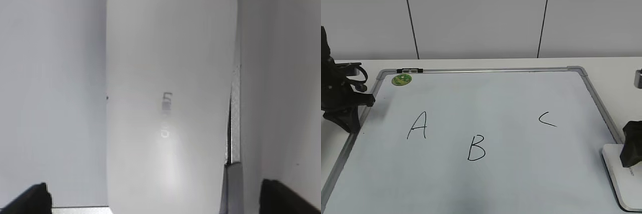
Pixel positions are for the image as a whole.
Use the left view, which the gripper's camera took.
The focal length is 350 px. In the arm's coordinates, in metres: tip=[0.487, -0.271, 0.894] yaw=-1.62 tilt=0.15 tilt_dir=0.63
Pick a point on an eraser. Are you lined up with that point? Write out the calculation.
Eraser: at (170, 94)
Going straight down, the gripper lands at: (163, 143)
Error right in the picture ≈ 0.004 m
Error up in the picture ≈ 0.025 m
Picture right, in the arm's axes = (cos(yaw), sin(yaw)) = (cos(-1.62), sin(-1.62)) = (-0.049, -0.999)
Picture up, in the arm's axes = (-sin(yaw), cos(yaw)) = (0.999, -0.049)
Move = error right × picture right + error up × picture up = 0.004 × (-0.049, -0.999) + 0.025 × (0.999, -0.049) = (0.025, -0.005) m
Goal = tip + move = (0.487, -0.271) + (0.025, -0.005) = (0.512, -0.276) m
Length of the move = √(0.025² + (-0.005)²) = 0.025 m
Lined up (within 0.02 m)? 0.025 ≥ 0.02, so no
